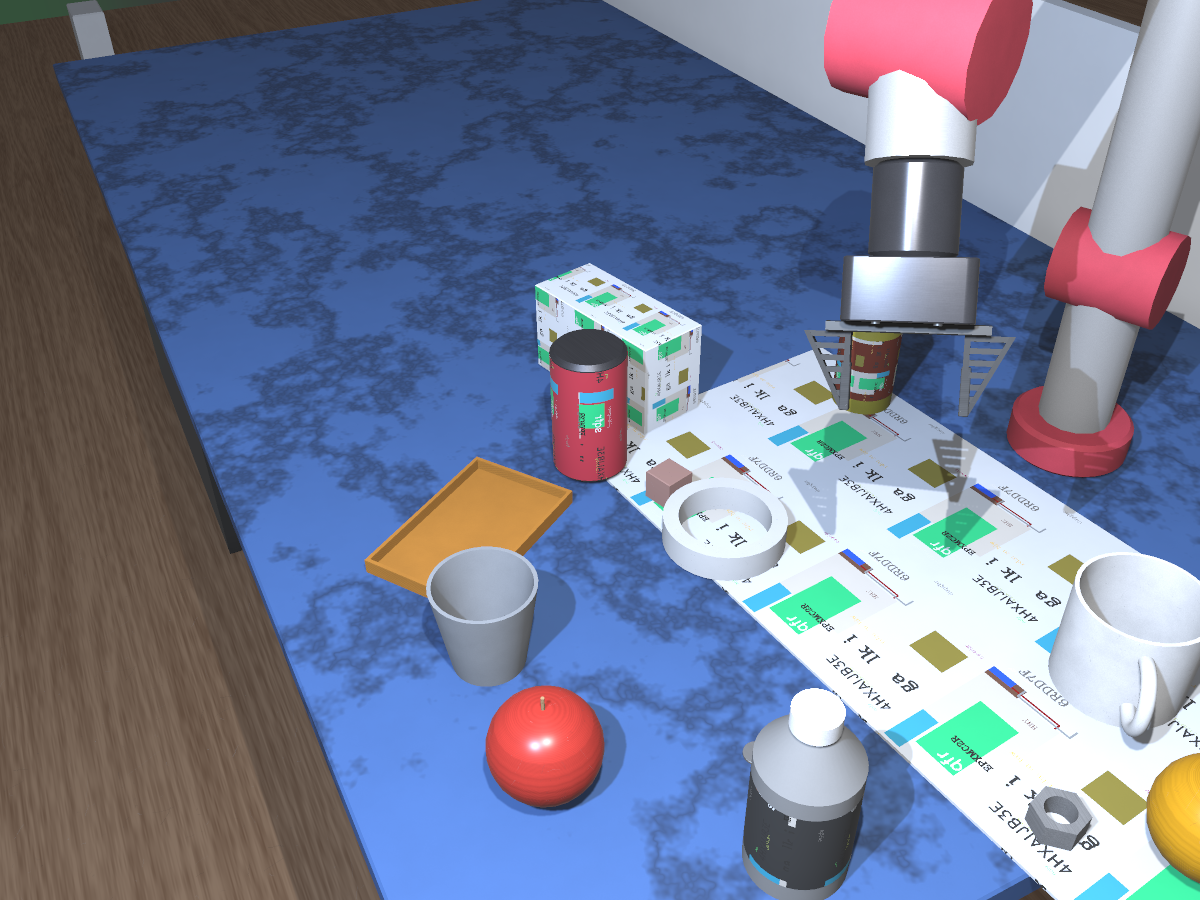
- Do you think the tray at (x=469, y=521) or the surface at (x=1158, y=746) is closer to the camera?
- the surface at (x=1158, y=746)
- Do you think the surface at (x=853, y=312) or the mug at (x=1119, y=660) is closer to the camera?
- the surface at (x=853, y=312)
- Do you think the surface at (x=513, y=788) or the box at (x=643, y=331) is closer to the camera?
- the surface at (x=513, y=788)
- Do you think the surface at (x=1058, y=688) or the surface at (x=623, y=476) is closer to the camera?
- the surface at (x=1058, y=688)
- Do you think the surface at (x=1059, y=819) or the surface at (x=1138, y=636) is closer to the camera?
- the surface at (x=1059, y=819)
